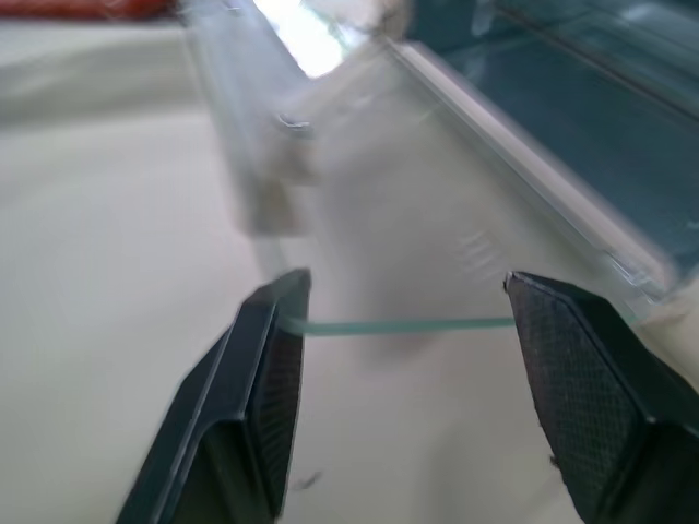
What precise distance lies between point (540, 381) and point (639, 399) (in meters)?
0.027

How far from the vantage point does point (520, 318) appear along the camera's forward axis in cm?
9.4

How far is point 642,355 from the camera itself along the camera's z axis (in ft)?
0.207

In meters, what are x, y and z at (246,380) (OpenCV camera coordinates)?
(-0.014, 0.017, 0.063)

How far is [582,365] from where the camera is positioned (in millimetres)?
68

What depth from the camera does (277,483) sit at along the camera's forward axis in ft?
0.226

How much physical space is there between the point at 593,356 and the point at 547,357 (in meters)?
0.016

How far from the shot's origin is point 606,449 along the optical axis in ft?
0.204

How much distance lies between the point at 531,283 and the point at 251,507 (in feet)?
0.217

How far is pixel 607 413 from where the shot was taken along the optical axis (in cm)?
6.2

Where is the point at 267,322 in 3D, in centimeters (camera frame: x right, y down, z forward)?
(-1.3, 1.0, 7.2)

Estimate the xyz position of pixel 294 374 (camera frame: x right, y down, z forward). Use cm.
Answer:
(-0.9, 2.1, 7.9)

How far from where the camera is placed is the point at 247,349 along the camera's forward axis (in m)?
0.067

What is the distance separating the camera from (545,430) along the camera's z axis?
81mm

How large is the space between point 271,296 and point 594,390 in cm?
5.5

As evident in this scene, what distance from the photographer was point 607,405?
0.203ft
